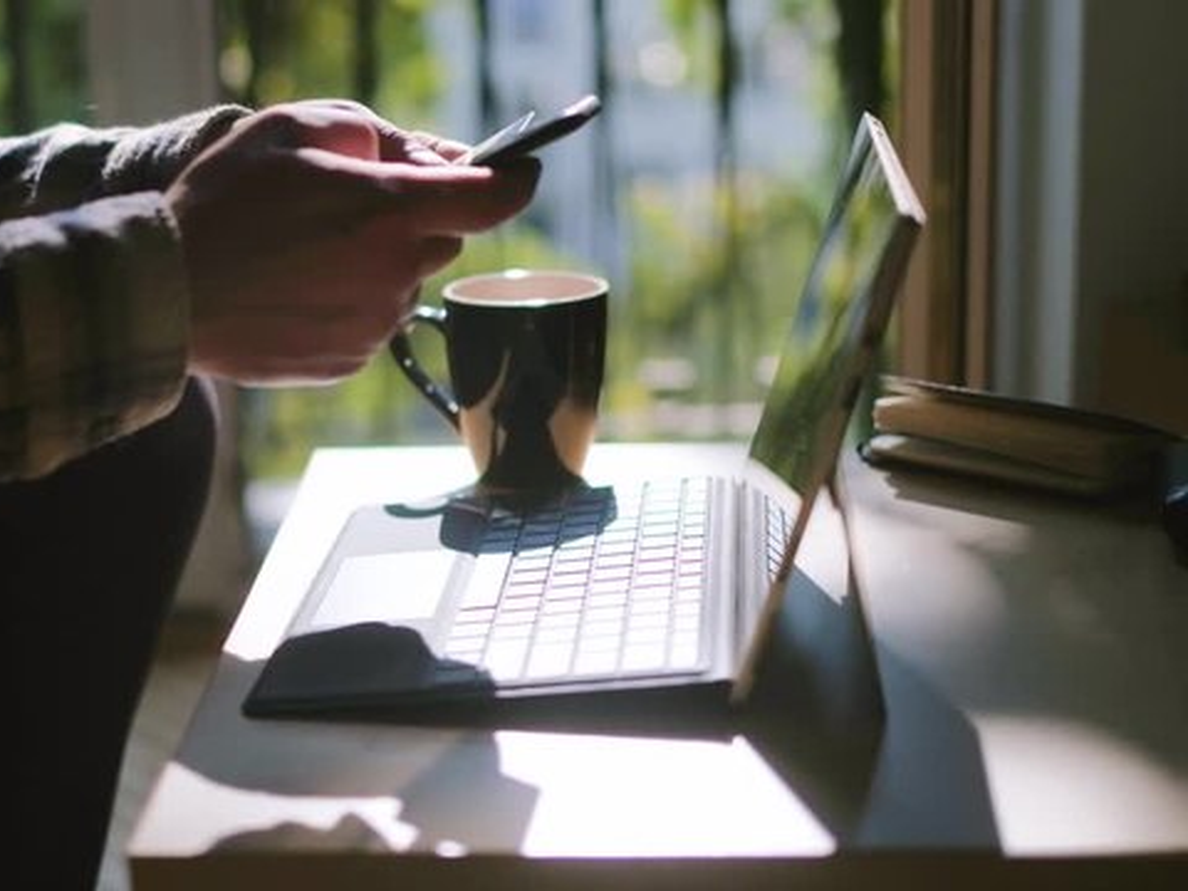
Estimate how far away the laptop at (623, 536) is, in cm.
84.6
